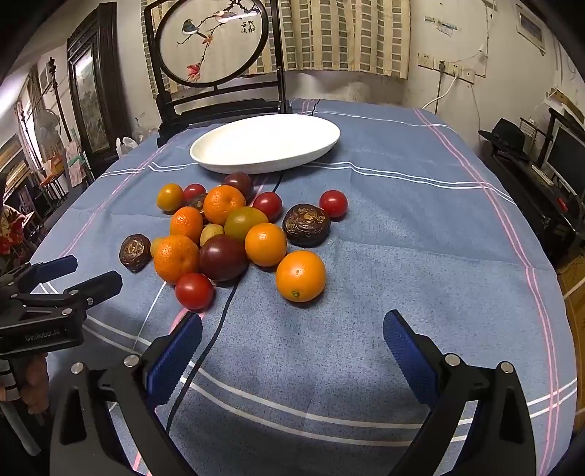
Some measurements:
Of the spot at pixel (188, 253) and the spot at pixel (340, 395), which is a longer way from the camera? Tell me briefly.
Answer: Farther: the spot at pixel (188, 253)
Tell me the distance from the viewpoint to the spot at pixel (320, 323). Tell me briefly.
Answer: I'd say 15.9 centimetres.
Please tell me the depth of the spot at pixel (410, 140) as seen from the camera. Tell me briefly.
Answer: The depth is 38.2 centimetres.
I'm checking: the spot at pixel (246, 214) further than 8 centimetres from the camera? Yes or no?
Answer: Yes
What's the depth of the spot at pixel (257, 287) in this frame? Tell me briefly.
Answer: Somewhere near 18.1 centimetres.
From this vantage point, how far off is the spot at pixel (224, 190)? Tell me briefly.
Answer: 21.9 centimetres, roughly.
